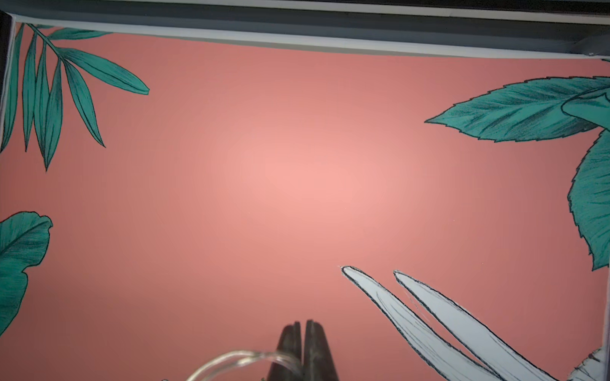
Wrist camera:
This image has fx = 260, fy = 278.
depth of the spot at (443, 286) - 45.9 cm
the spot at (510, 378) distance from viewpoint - 43.6 cm
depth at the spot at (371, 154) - 48.6 cm
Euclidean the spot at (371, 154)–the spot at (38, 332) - 76.1 cm
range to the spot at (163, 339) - 49.8 cm
